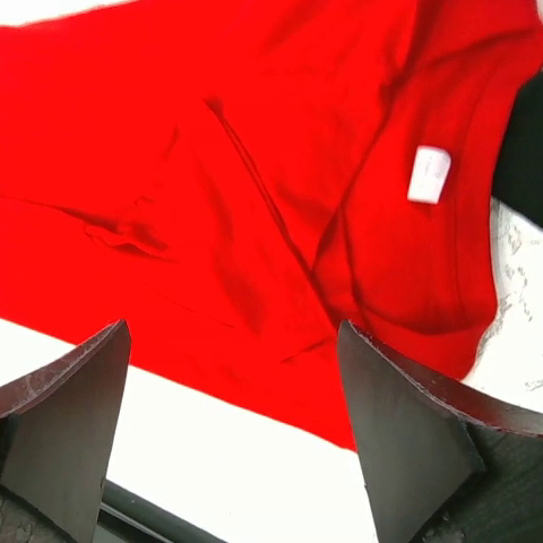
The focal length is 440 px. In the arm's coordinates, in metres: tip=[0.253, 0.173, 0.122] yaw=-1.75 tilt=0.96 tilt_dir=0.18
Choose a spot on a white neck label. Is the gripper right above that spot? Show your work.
White neck label: at (429, 175)
Spot straight below the gripper: (324, 310)
Error right in the picture ~ 0.056 m
Error up in the picture ~ 0.067 m
Picture right, in the arm's axes = (cos(yaw), sin(yaw)) = (cos(-1.75), sin(-1.75)) = (-0.178, -0.984)
Picture up, in the arm's axes = (-sin(yaw), cos(yaw)) = (0.984, -0.178)
Move = error right * picture right + error up * picture up = 0.056 * (-0.178, -0.984) + 0.067 * (0.984, -0.178) = (0.056, -0.067) m
Target = tip + move = (0.253, 0.173) + (0.056, -0.067) = (0.309, 0.106) m
Length of the move = sqrt(0.056**2 + (-0.067)**2) = 0.087 m
Lined up (within 0.02 m)? 0.087 >= 0.02, so no
